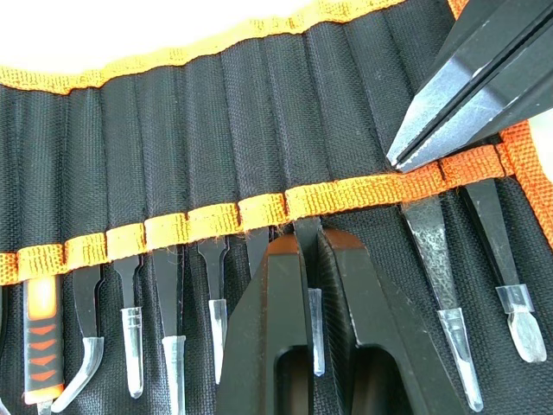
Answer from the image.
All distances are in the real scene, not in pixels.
Question: How far do you reckon point [498, 156] is from point [482, 33]?
Answer: 37 millimeters.

Question: Now determine: point [528, 167] or point [167, 73], which is farther from the camera?
Answer: Point [167, 73].

Question: How far does the camera sit from point [213, 232]?
Answer: 104 millimeters.

